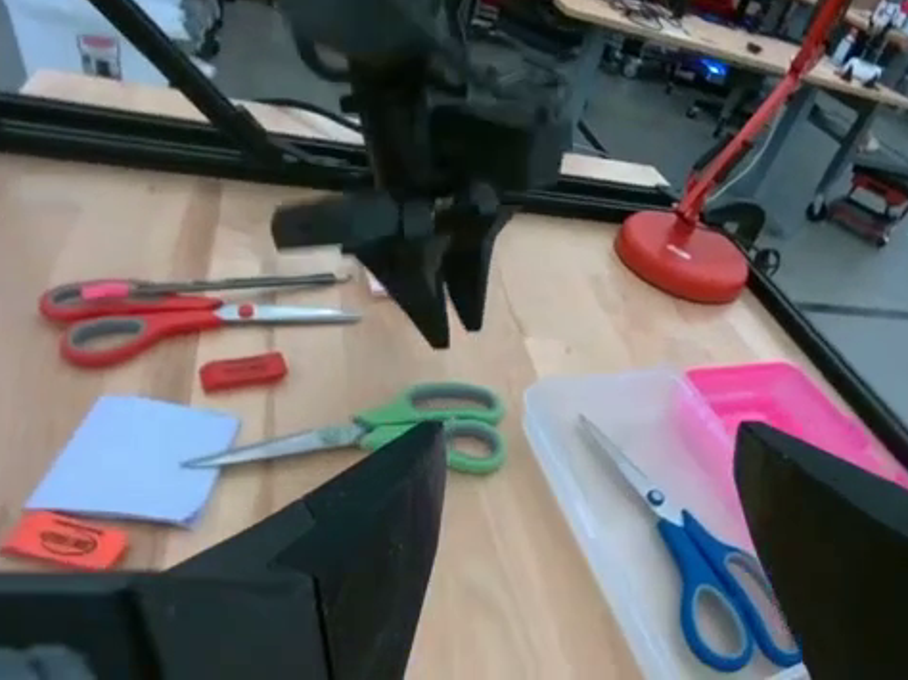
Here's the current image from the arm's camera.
Compute the left/right, up/down and forward/back components of the move to the blue scissors, in the hand frame.
Right 0.093 meters; down 0.197 meters; forward 0.205 meters.
hmm, the red eraser @ (x=261, y=370)... left of my hand or right?
Left.
What is the distance between the camera and the red eraser @ (x=261, y=370)?
0.392 meters.
